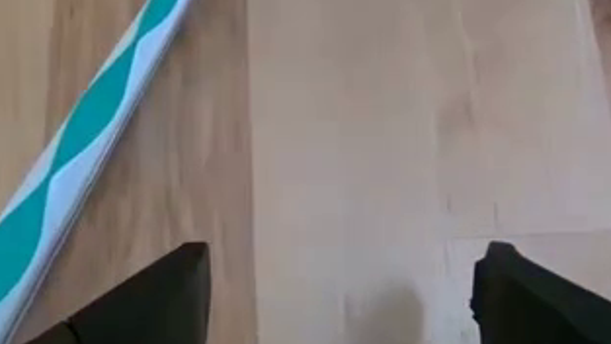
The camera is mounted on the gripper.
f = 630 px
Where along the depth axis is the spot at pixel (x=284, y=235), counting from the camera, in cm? Around 13.9 cm.
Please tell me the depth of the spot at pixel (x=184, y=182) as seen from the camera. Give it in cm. The camera is 14.0 cm from the spot at pixel (x=184, y=182).
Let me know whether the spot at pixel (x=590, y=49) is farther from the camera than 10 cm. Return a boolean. True
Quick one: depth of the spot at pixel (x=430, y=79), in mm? About 153 mm from the camera.
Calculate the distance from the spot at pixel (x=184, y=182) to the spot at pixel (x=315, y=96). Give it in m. The distance is about 0.037 m.
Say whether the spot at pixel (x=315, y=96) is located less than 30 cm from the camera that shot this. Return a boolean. True
